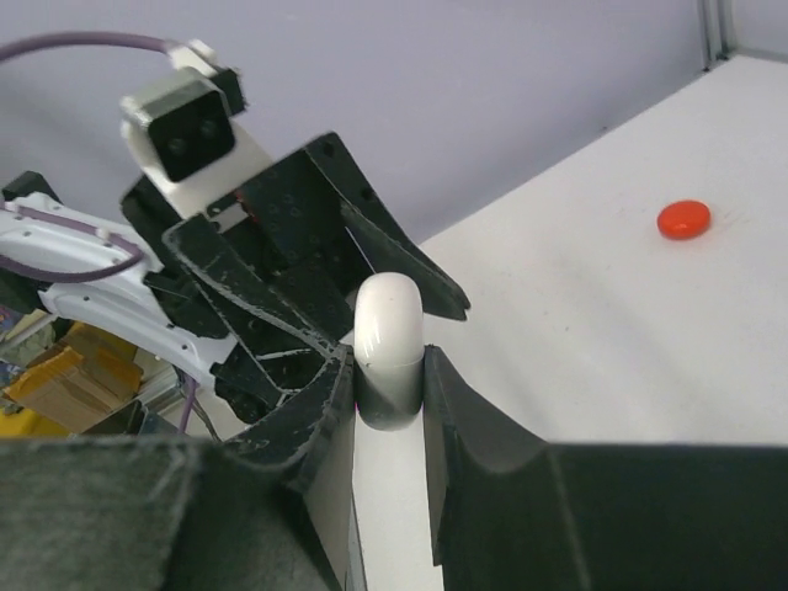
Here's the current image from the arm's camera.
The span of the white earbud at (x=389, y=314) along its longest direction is 1.8 inches.
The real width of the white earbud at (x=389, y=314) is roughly 0.8 inches.
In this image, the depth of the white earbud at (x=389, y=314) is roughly 5.2 inches.
